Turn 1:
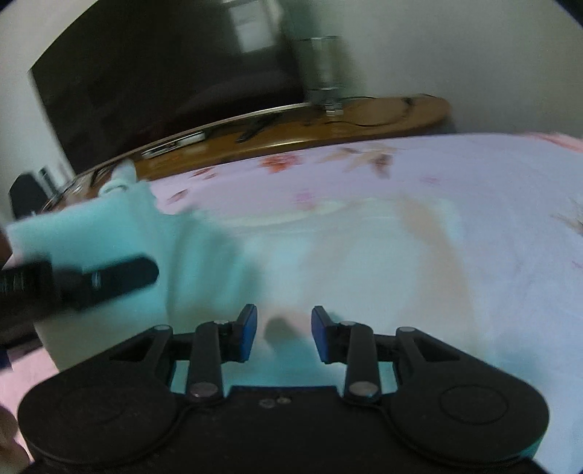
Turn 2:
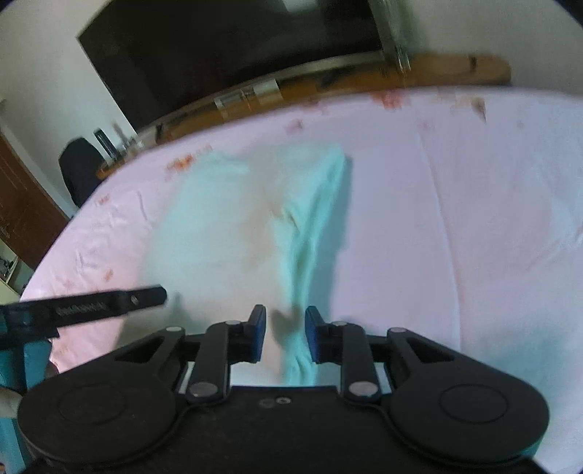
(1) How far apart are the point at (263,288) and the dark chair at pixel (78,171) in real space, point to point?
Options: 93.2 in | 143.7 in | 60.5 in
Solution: 93.2 in
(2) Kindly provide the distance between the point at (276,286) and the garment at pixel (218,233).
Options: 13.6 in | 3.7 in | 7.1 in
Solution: 3.7 in
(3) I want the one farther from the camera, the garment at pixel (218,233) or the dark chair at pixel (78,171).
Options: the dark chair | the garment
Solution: the dark chair
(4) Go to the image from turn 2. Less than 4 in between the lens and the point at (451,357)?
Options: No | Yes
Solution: Yes
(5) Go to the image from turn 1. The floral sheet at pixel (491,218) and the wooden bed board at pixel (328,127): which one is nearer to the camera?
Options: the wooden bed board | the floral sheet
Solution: the floral sheet
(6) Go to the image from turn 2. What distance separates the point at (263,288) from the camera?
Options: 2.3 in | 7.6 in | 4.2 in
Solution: 7.6 in
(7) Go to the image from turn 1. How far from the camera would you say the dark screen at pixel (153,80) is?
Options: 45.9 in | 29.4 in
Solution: 29.4 in
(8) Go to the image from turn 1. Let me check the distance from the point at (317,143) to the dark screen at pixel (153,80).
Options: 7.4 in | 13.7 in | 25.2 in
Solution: 25.2 in
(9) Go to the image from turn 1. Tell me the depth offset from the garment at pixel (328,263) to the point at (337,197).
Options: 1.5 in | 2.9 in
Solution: 2.9 in
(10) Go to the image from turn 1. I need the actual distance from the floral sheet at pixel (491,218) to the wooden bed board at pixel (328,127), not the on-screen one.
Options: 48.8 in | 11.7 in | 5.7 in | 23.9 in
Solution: 23.9 in
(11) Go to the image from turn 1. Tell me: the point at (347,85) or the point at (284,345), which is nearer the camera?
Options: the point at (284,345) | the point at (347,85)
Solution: the point at (284,345)
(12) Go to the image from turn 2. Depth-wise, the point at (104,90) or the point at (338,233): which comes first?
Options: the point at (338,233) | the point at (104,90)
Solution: the point at (338,233)
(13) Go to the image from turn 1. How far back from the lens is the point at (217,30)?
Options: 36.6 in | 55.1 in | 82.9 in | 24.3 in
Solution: 24.3 in
